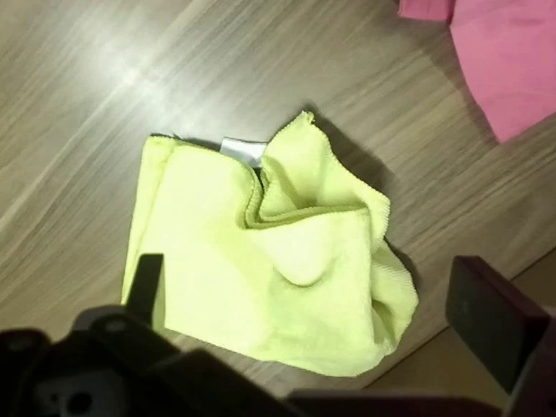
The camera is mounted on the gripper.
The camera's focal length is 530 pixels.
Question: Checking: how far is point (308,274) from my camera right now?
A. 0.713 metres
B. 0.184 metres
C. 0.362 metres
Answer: C

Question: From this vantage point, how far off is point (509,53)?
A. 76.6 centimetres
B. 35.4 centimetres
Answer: B

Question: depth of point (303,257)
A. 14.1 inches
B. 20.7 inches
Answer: A

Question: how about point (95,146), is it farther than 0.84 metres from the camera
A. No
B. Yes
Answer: A

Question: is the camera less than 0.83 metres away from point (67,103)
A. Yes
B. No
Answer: A

